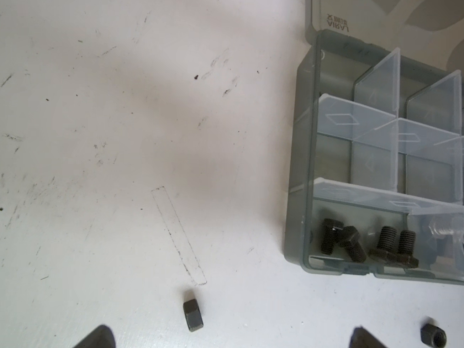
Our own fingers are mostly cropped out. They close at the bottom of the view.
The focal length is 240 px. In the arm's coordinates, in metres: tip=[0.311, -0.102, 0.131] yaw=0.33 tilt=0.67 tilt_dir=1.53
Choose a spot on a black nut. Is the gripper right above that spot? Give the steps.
Black nut: at (193, 316)
Going straight down, the gripper lands at: (194, 288)
Gap right in the image ≈ -0.003 m
Gap up in the image ≈ -0.017 m
Image right, in the arm's axes = (cos(yaw), sin(yaw)) = (cos(0.33), sin(0.33)) = (0.946, 0.324)
Image up, in the arm's axes = (-sin(yaw), cos(yaw)) = (-0.324, 0.946)
Move = gap right × image right + gap up × image up = -0.003 × (0.946, 0.324) + (-0.017) × (-0.324, 0.946) = (0.003, -0.017) m
Target = tip + move = (0.311, -0.102) + (0.003, -0.017) = (0.314, -0.119) m
Distance to move = √(0.003² + (-0.017)²) = 0.017 m
Lined up (within 0.02 m)? 0.017 < 0.02, so yes
